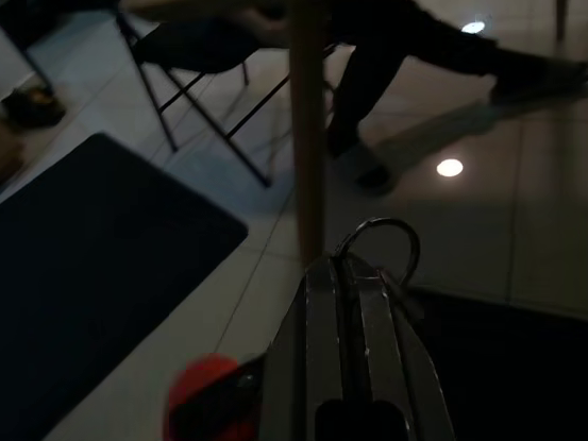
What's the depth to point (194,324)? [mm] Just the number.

1003

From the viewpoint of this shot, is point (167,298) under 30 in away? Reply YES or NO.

NO.

